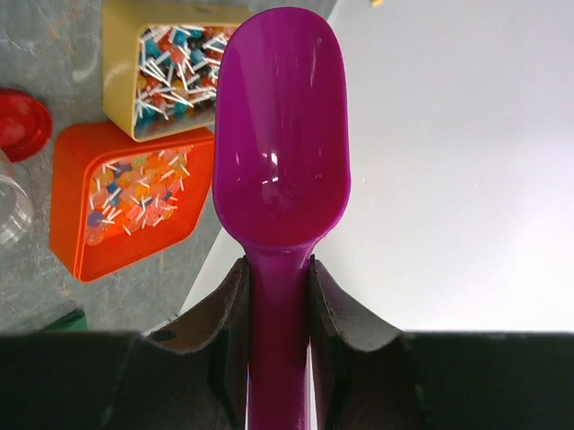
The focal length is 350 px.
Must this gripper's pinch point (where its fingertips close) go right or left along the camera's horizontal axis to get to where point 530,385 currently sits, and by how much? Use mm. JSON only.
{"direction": "right", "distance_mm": 24}

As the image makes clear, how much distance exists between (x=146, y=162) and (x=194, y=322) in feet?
1.324

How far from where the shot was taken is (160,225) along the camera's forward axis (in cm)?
54.2

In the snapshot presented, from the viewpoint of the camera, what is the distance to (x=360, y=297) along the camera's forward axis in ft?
2.177

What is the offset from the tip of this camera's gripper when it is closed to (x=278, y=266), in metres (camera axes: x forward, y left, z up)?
(-0.028, 0.001, 0.003)

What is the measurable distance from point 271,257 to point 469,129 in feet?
1.659

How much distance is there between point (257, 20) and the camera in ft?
0.377

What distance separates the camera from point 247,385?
112mm

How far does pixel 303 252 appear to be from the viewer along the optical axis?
12.1 cm

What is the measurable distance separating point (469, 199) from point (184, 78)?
1.455 ft

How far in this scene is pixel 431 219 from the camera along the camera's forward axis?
0.571 meters

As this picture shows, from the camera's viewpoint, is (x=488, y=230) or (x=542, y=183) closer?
(x=542, y=183)

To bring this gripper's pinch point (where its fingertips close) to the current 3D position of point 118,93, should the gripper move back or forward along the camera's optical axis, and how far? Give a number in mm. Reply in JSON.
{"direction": "forward", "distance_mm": 177}

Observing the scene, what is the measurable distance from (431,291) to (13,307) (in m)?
0.614

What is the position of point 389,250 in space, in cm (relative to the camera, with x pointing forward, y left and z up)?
(61.7, -18.4, -6.1)

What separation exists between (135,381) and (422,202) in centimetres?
58.9

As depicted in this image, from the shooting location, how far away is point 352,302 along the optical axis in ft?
0.312

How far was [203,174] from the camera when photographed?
0.501m

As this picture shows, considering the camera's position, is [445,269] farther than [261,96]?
Yes

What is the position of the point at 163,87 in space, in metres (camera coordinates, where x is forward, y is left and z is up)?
(0.374, 0.131, 0.138)

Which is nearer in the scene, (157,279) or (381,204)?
(381,204)

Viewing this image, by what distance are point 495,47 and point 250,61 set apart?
0.506m

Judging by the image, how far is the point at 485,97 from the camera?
0.498 m

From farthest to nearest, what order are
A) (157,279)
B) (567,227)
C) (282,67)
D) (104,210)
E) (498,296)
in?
(157,279), (498,296), (567,227), (104,210), (282,67)

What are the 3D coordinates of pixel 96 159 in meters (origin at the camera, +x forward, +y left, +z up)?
(0.321, 0.175, 0.053)

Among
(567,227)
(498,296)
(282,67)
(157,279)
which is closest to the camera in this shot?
(282,67)

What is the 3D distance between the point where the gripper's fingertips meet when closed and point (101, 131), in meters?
0.293
